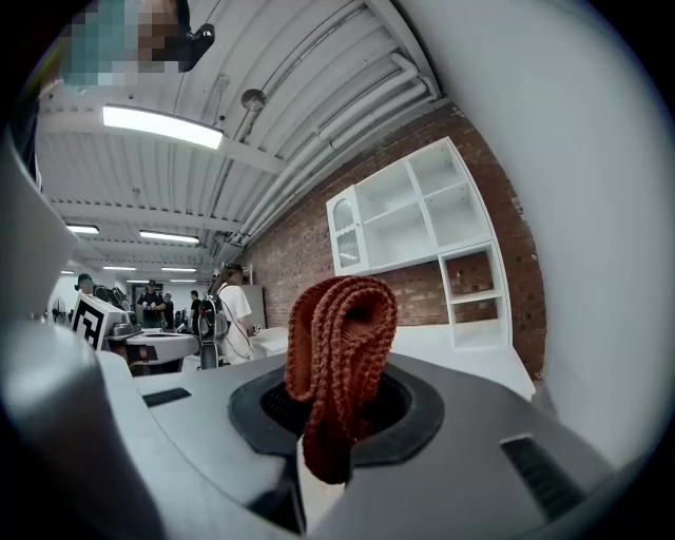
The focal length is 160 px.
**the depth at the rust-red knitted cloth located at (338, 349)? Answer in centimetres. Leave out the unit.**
6.1

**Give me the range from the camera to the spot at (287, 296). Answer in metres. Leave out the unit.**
2.283

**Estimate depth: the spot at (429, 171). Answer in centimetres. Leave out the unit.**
96.5

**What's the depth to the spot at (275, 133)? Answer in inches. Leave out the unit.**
56.8

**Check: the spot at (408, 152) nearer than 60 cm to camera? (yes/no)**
No

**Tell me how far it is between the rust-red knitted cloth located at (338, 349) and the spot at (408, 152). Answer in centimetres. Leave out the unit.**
163.9

